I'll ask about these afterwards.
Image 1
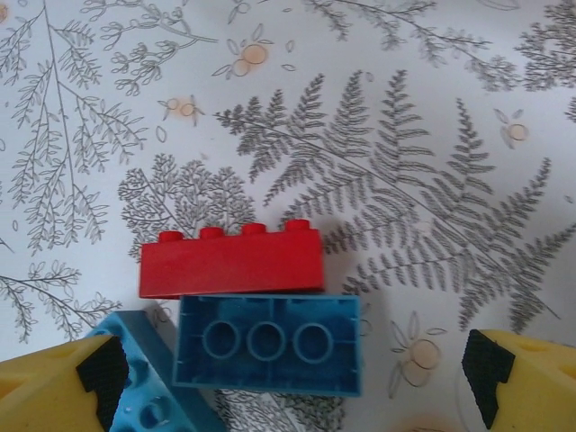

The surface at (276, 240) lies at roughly 12.0 cm from the camera.
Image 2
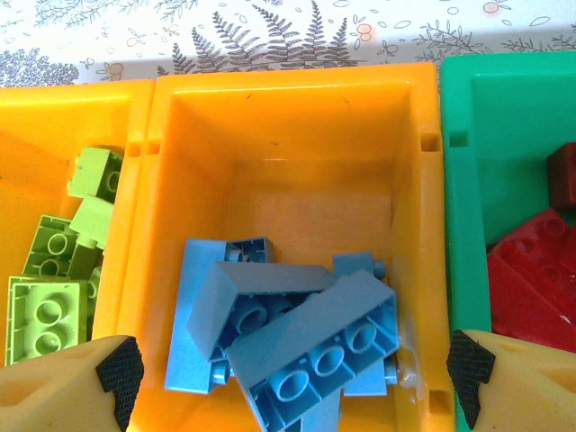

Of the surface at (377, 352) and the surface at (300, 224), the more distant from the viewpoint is the surface at (300, 224).
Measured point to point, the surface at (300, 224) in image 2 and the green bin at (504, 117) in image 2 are 11.5 cm apart.
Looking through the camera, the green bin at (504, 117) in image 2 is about 15.4 cm away.
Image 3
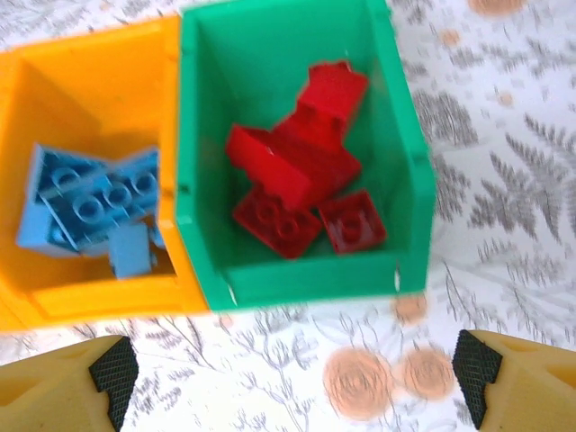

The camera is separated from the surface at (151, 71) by 24.7 cm.
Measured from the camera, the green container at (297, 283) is 18.8 cm away.
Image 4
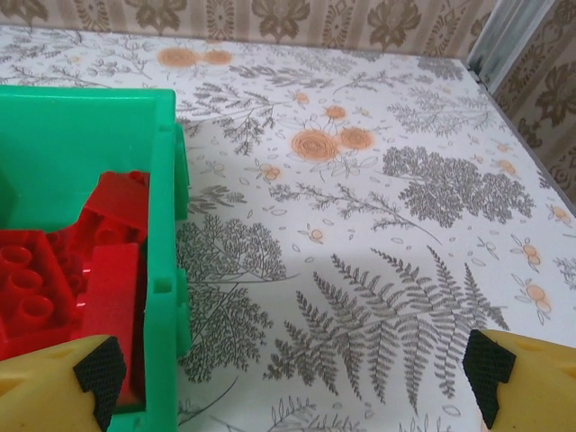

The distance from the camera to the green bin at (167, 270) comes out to 13.3 cm.
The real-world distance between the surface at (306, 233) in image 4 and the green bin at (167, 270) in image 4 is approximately 13.0 cm.
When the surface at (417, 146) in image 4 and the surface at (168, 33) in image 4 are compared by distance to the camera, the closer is the surface at (417, 146) in image 4.
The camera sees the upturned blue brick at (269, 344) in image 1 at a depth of 12.3 cm.
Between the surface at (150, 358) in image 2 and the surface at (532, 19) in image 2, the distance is 28.1 cm.
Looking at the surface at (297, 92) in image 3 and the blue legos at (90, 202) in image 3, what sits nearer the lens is the blue legos at (90, 202) in image 3.
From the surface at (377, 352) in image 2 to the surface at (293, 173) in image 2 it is 11.6 cm.
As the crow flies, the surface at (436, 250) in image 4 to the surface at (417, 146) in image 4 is 11.4 cm.
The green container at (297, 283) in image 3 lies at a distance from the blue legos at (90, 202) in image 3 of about 12.0 cm.
